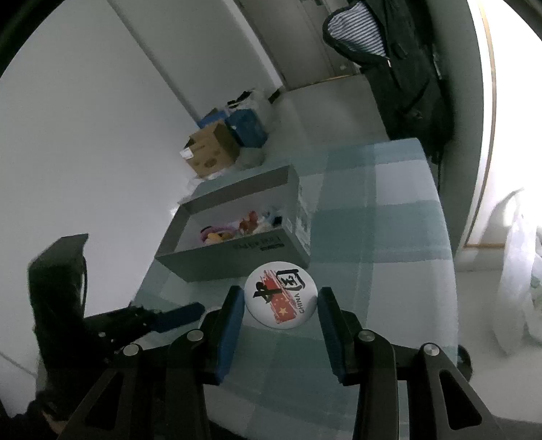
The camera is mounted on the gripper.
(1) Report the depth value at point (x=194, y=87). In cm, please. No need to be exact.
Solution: 134 centimeters
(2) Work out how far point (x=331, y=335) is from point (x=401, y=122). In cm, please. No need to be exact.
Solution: 47 centimeters
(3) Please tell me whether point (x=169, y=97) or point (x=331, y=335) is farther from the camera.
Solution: Point (x=169, y=97)
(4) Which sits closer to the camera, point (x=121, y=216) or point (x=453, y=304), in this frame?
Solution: Point (x=453, y=304)
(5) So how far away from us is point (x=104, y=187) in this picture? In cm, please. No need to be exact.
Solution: 86 centimeters
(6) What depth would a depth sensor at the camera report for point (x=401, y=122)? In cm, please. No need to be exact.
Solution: 39 centimeters
